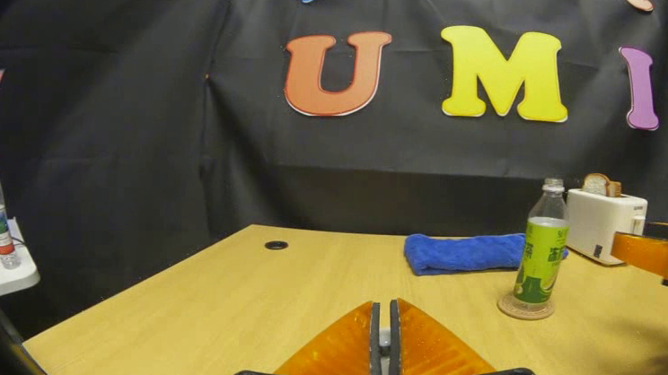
1. what is distance of the point at (311, 136) to the camera
No need to be exact.
Approximately 771 mm
2. How far off is the point at (398, 5) from whoever took this picture? No need to be exact.
Approximately 693 mm
3. Between the point at (346, 128) and the point at (305, 259), what's closest to the camera?
The point at (305, 259)
4. From this vantage point, how far off is the point at (175, 55)? No need to be exact.
Approximately 721 mm
